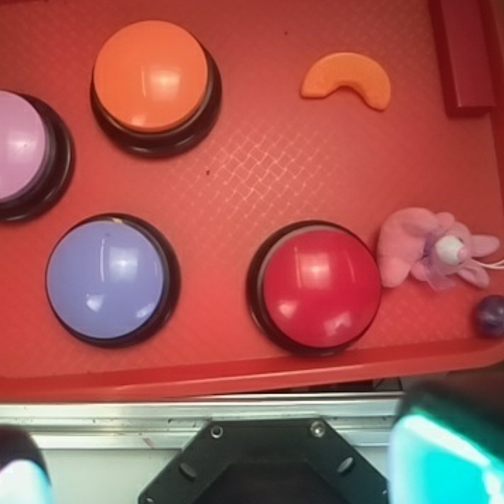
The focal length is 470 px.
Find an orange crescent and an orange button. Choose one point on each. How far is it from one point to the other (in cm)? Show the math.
Orange crescent: at (348, 79), depth ≈ 31.7 cm
Orange button: at (151, 76), depth ≈ 29.2 cm
Offset across the image ≈ 13.2 cm
Depth offset = 31.7 - 29.2 = 2.5 cm
Total distance = √(offset across the image² + depth offset²) = √(13.2² + 2.5²) = 13.4 cm
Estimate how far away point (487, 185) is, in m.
0.324
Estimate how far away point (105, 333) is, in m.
0.290
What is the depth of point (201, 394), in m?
0.305
